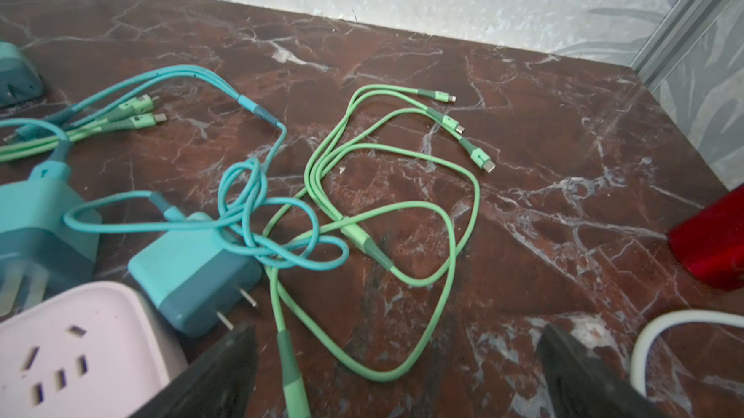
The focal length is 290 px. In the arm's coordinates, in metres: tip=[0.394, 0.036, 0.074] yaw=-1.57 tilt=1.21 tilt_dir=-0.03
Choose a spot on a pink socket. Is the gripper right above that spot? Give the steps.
Pink socket: pixel (74, 352)
Going straight down, the gripper lands at: (378, 375)
Offset right in the image ≈ -0.120 m
Offset up in the image ≈ 0.001 m
Image right, in the arm's axes = (cos(yaw), sin(yaw)) = (cos(-1.57), sin(-1.57)) = (0.001, -1.000)
Image up, in the arm's axes = (-sin(yaw), cos(yaw)) = (1.000, 0.001)
Move = offset right * image right + offset up * image up = -0.120 * (0.001, -1.000) + 0.001 * (1.000, 0.001) = (0.001, 0.120) m
New position = tip + move = (0.394, 0.036) + (0.001, 0.120) = (0.395, 0.156) m
Length of the move = sqrt(0.001^2 + 0.120^2) = 0.120 m
Lined up (within 0.02 m)? 0.120 >= 0.02, so no
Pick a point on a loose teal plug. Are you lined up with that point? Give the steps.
Loose teal plug: pixel (193, 269)
Going straight down, the gripper lands at: (378, 375)
Offset right in the image ≈ -0.095 m
Offset up in the image ≈ 0.037 m
Image right, in the arm's axes = (cos(yaw), sin(yaw)) = (cos(-1.57), sin(-1.57)) = (0.001, -1.000)
Image up, in the arm's axes = (-sin(yaw), cos(yaw)) = (1.000, 0.001)
Move = offset right * image right + offset up * image up = -0.095 * (0.001, -1.000) + 0.037 * (1.000, 0.001) = (0.037, 0.095) m
New position = tip + move = (0.394, 0.036) + (0.037, 0.095) = (0.431, 0.131) m
Length of the move = sqrt(0.037^2 + 0.095^2) = 0.102 m
Lined up (within 0.02 m)? 0.102 >= 0.02, so no
